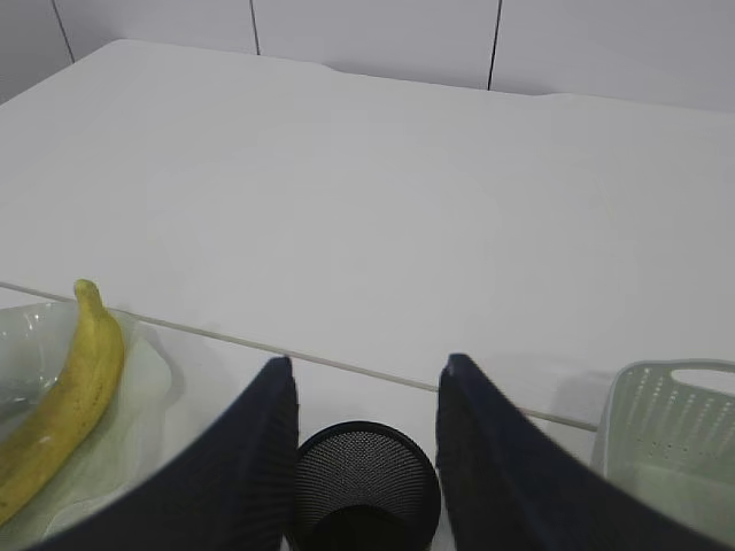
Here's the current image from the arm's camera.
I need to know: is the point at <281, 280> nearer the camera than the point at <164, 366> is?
no
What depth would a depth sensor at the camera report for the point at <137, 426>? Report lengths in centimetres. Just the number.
43.2
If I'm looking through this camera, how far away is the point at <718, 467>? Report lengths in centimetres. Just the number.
39.7
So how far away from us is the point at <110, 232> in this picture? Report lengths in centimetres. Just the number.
62.8
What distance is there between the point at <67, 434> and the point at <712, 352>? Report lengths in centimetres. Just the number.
52.1
